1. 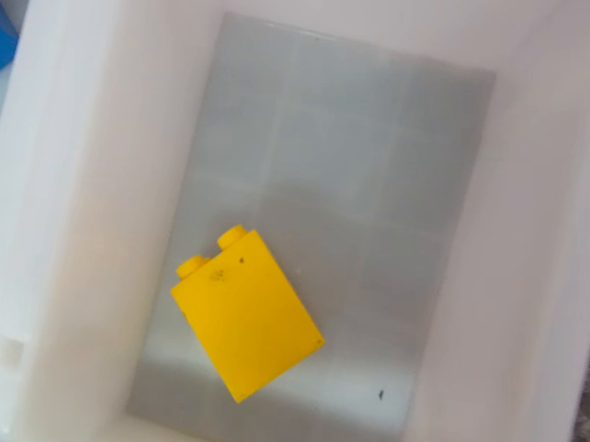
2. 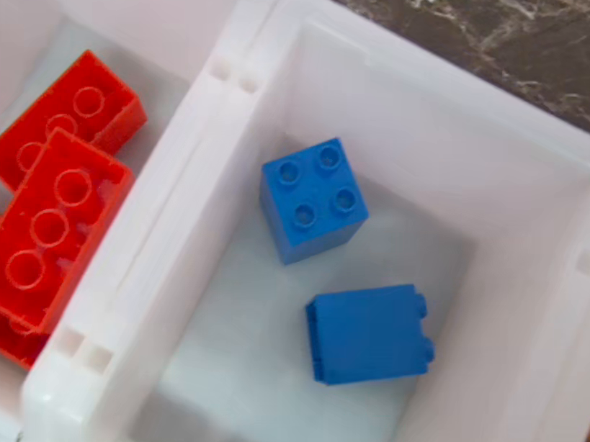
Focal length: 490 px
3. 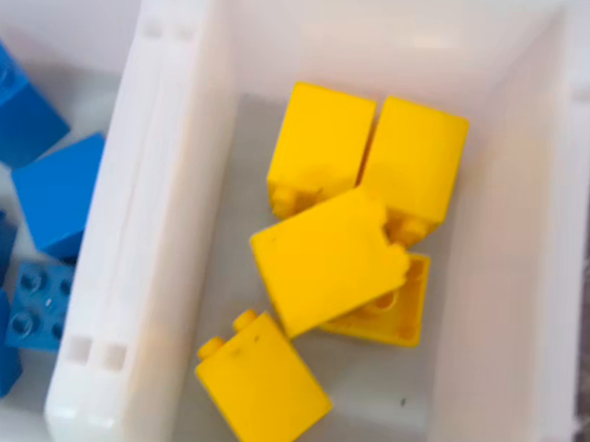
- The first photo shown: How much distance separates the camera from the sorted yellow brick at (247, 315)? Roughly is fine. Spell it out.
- six inches
